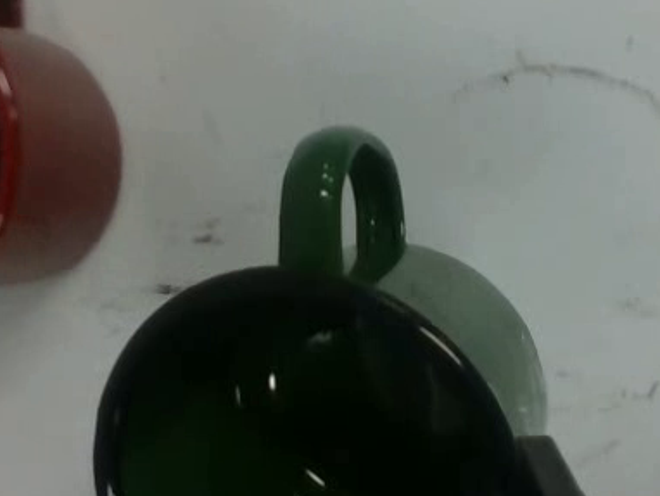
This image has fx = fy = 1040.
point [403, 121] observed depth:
349 mm
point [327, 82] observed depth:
354 mm
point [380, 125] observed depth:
351 mm
